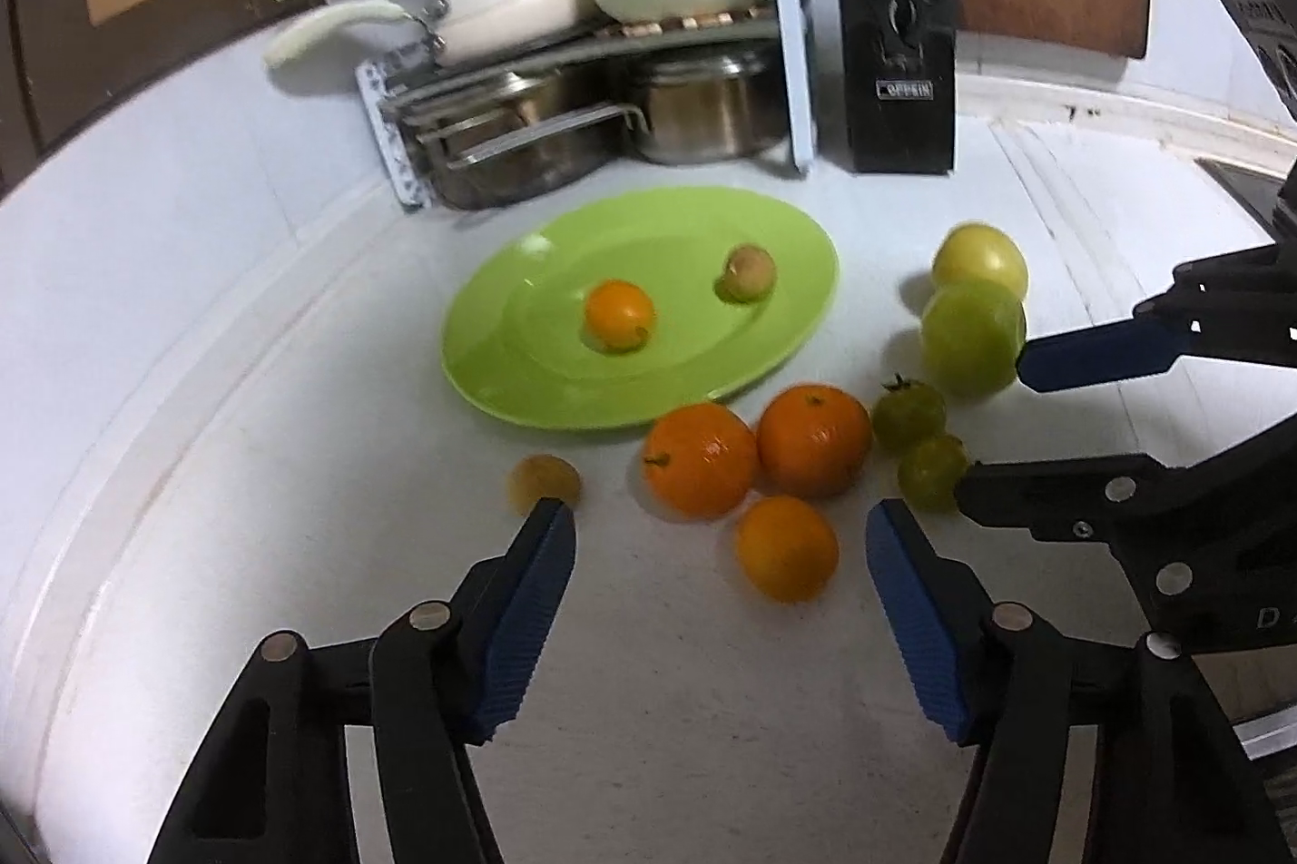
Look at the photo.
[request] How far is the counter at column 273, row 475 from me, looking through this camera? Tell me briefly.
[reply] Looks like 0.243 metres.
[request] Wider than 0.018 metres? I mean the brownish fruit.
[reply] yes
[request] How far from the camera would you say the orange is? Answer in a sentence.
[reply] It's 0.160 metres away.
